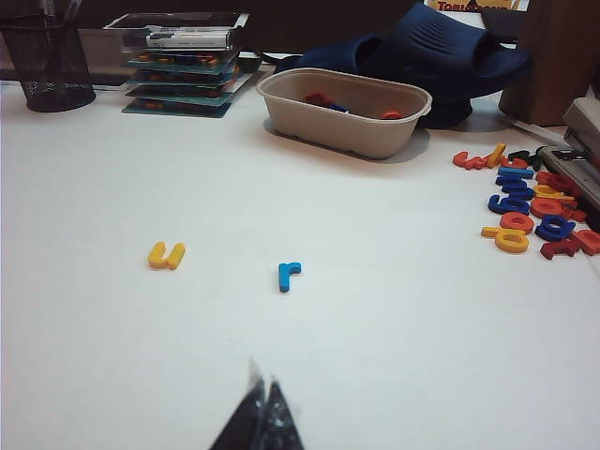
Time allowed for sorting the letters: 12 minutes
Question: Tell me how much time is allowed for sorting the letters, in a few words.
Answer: 12 minutes

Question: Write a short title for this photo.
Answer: Colourful letters on a white table

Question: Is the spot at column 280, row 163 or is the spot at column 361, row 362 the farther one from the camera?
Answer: spot at column 280, row 163

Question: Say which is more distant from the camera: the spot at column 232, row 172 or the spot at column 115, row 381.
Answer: spot at column 232, row 172

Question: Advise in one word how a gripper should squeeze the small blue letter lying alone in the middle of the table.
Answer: Gently

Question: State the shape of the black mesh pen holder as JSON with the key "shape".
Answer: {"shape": "cylindrical"}

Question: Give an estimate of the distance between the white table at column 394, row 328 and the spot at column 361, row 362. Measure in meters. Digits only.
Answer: 0.034

